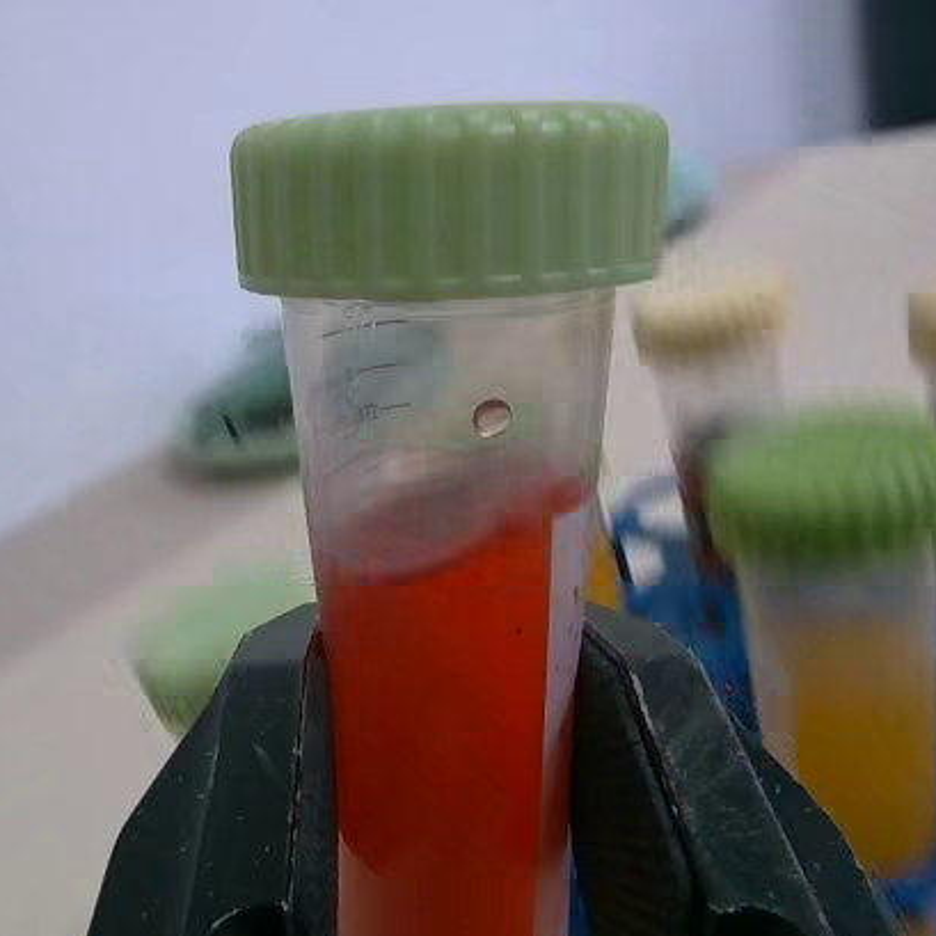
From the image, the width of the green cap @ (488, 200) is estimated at 12 millimetres.
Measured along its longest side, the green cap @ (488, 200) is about 33 millimetres.
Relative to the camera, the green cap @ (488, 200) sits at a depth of 60 millimetres.
